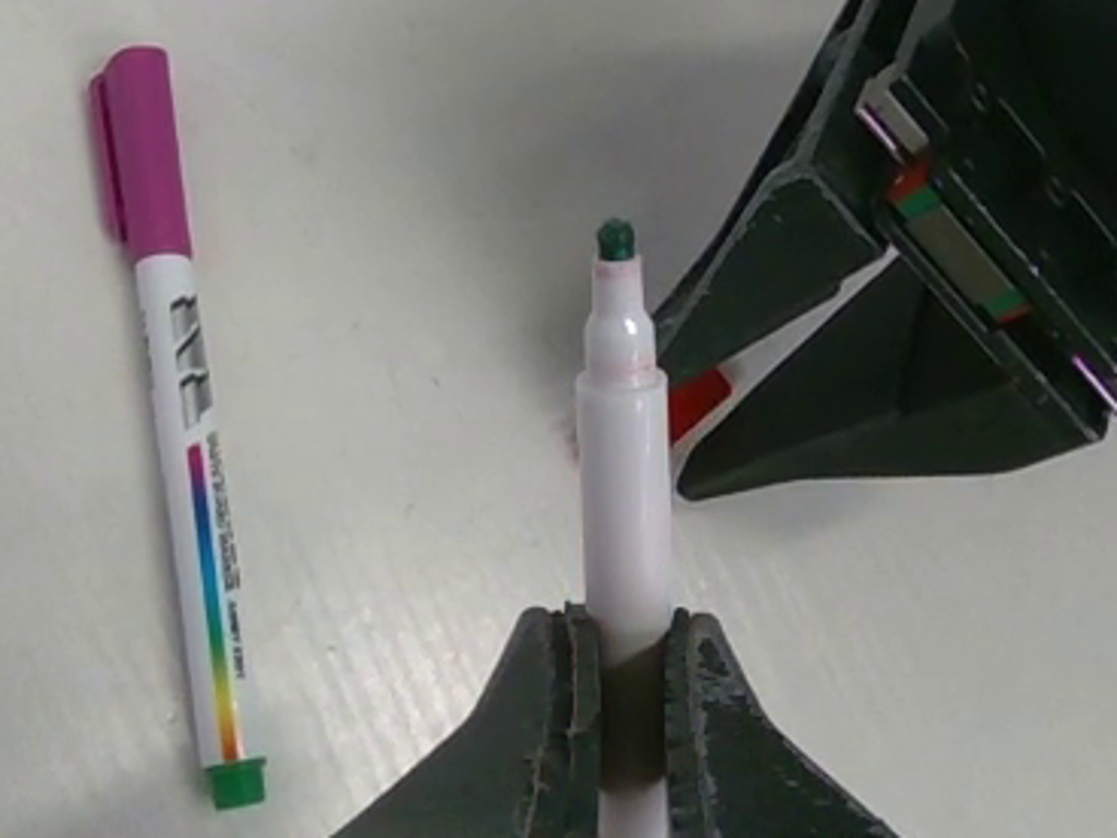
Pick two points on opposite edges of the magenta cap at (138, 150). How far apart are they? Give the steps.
Actual size: about 3.9 cm
Endpoints: (126, 50), (151, 255)
Size in pixels = sqrt((151 - 126)^2 + (255 - 50)^2) = 207 px
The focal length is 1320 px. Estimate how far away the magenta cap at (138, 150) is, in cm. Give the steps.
Distance from the camera = focal length * actual size / size in pixels = 1320 * 3.9 / 207 = 24.9 cm
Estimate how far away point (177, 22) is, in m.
0.258
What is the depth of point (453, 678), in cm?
25.1
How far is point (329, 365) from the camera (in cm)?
25.5
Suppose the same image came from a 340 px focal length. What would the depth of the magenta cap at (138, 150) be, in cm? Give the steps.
Distance from the camera = focal length * actual size / size in pixels = 340 * 3.9 / 207 = 6.4 cm
